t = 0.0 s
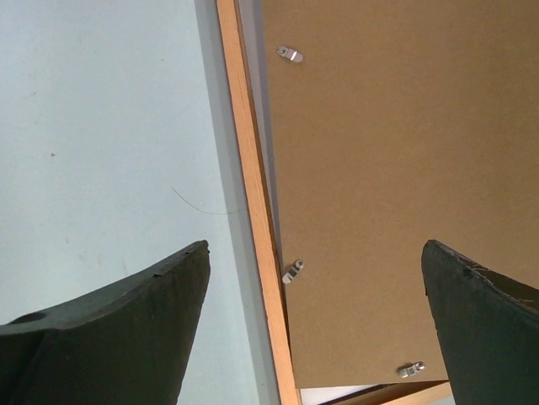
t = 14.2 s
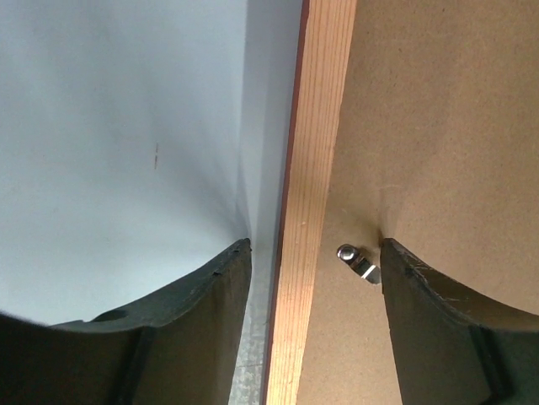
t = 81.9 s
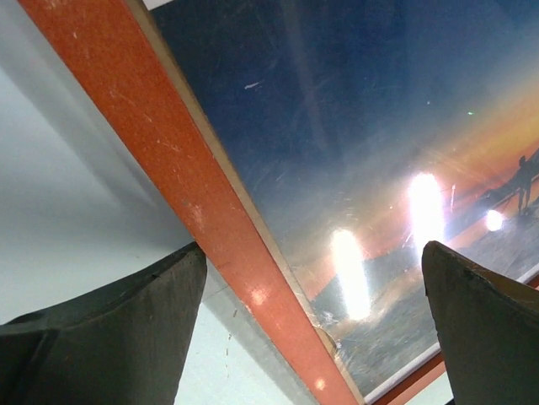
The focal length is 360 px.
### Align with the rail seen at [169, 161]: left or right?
Left.

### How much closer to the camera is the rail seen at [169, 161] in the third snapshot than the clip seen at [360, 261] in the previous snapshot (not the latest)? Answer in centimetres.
3.7 centimeters.

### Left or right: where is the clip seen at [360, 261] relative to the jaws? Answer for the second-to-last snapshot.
Right.

